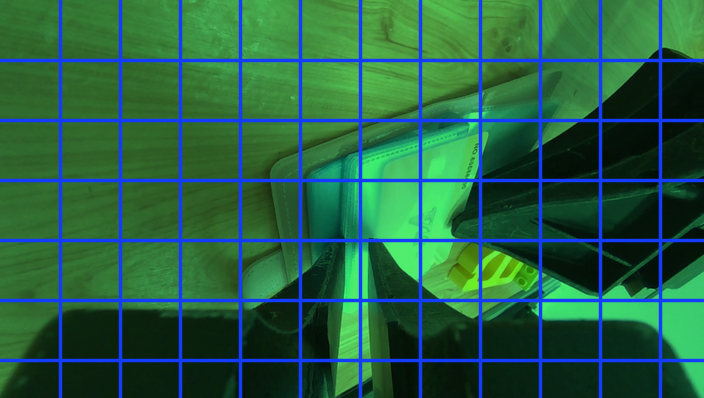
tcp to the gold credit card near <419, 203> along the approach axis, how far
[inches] Approx. 0.7 inches.
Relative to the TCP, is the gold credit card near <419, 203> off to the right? yes
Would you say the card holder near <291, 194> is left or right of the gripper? Left, no doubt.
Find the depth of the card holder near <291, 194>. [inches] About 4.7 inches from the camera.
